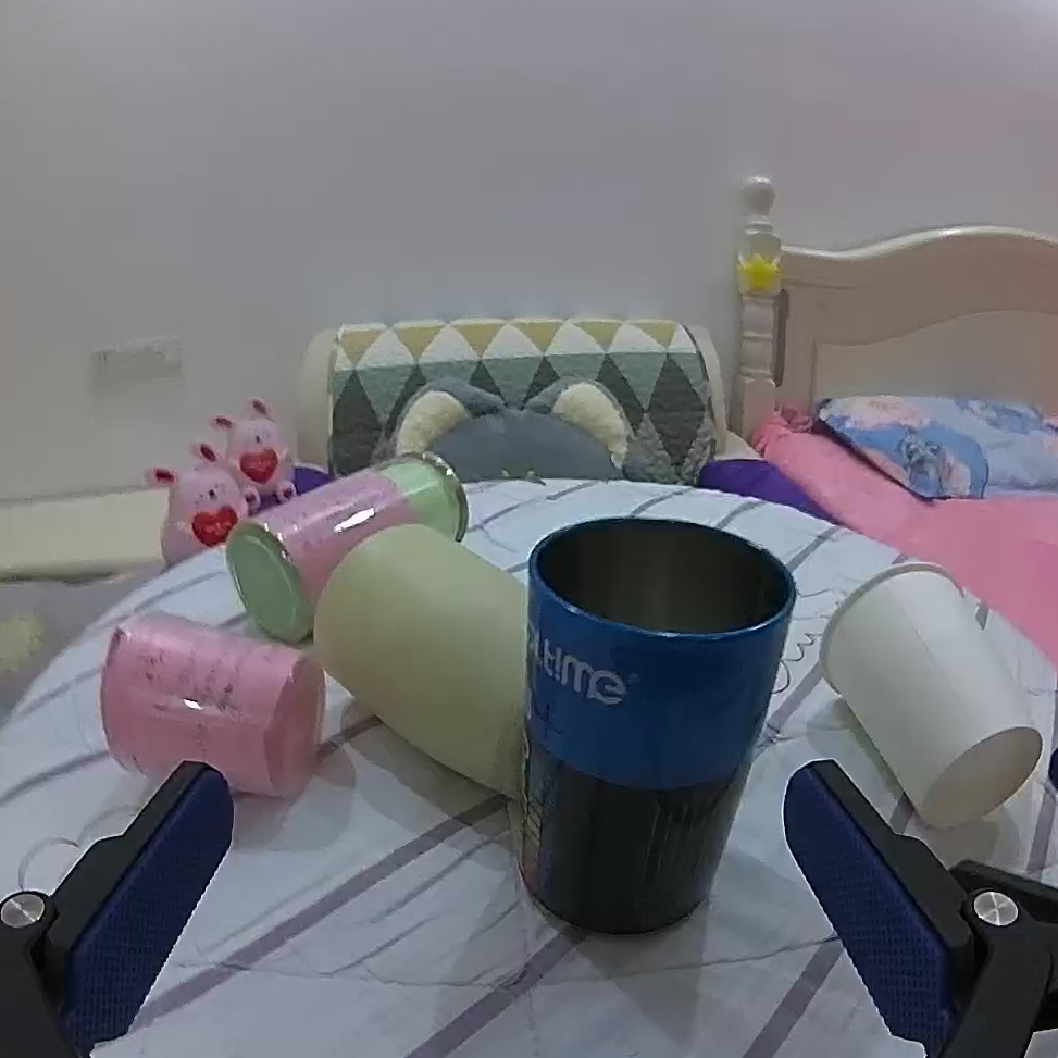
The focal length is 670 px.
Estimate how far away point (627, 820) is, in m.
0.156
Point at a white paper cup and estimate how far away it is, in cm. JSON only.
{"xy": [933, 685], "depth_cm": 19.6}
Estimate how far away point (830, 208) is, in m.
1.116
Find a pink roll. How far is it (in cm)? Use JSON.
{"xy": [210, 691], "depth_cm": 21.0}
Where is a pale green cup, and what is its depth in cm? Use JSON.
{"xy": [422, 652], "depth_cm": 22.9}
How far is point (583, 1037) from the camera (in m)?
0.146
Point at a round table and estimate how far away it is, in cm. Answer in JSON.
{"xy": [411, 1000], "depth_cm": 15.7}
